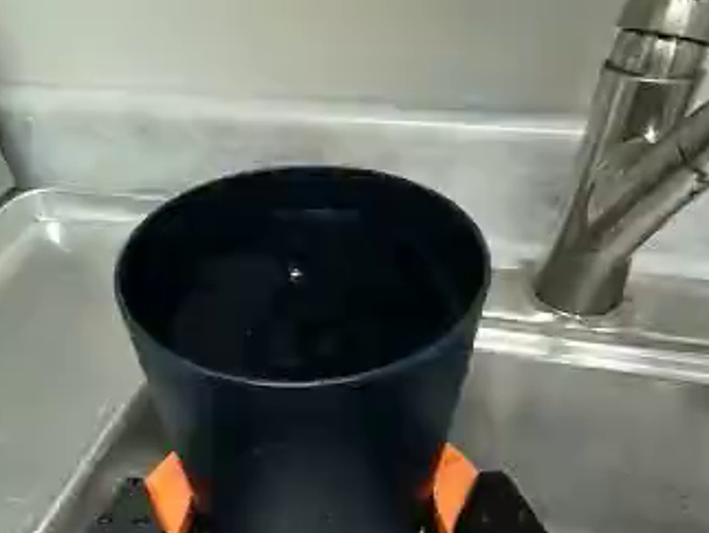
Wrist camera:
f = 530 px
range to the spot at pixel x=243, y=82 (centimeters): 45
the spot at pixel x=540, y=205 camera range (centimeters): 43
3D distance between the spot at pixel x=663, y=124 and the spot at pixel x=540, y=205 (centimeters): 14
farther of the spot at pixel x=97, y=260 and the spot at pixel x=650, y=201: spot at pixel x=97, y=260
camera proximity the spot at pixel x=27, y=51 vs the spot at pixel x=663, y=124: spot at pixel x=663, y=124
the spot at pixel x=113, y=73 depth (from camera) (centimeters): 47
